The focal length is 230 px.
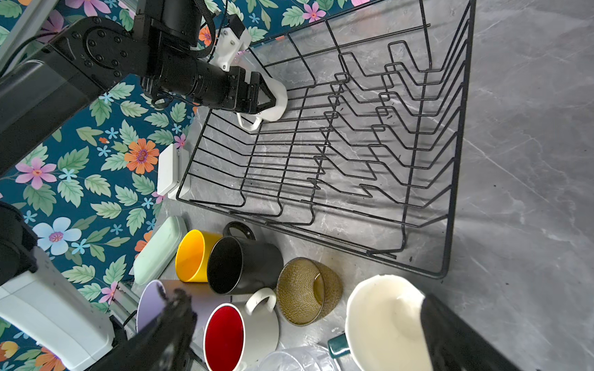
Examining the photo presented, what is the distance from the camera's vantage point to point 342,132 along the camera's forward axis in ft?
1.37

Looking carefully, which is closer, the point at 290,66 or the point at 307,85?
the point at 307,85

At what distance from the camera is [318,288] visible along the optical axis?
35.8cm

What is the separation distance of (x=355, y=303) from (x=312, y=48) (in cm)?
51.9

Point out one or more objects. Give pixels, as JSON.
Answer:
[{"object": "dish rack", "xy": [459, 143]}]

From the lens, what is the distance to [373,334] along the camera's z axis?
250 millimetres

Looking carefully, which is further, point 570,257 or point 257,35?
point 257,35

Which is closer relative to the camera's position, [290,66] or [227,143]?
[290,66]

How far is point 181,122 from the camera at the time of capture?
828 mm

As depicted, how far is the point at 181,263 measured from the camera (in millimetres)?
425

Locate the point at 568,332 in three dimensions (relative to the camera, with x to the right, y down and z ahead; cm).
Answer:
(25.4, 12.9, 21.2)

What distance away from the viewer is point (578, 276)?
0.22 m

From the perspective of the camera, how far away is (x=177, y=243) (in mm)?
572

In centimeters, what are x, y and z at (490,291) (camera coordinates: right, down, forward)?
(21.2, 10.9, 25.0)

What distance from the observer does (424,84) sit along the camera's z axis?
14.00 inches

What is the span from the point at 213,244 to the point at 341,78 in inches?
15.13

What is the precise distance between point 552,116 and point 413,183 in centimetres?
16.8

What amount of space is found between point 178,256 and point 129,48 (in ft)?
1.02
